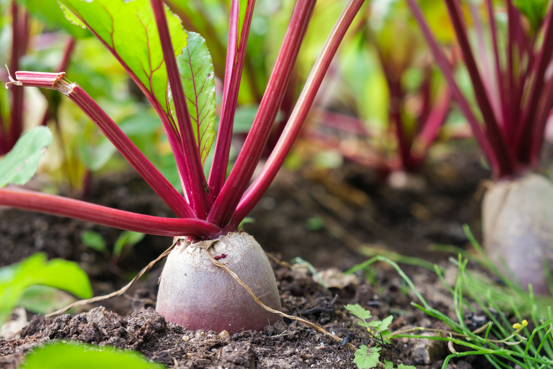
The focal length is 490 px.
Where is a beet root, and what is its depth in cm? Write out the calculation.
Position in the image: (217, 288)
Endpoints: (160, 286), (276, 285)
Apparent span = sqrt((276 - 160)^2 + (286 - 285)^2) = 116 px
Actual span: about 6.8 cm
Distance from the camera = focal length * actual span / apparent span = 490 * 6.8 / 116 = 28.7 cm
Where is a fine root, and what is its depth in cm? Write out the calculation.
Position in the image: (268, 308)
Endpoints: (205, 248), (355, 349)
Apparent span = sqrt((355 - 205)^2 + (349 - 248)^2) = 181 px
Actual span: about 10.5 cm
Distance from the camera = focal length * actual span / apparent span = 490 * 10.5 / 181 = 28.4 cm
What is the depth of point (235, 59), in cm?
30.5
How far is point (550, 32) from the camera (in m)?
0.407
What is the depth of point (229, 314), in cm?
28.0
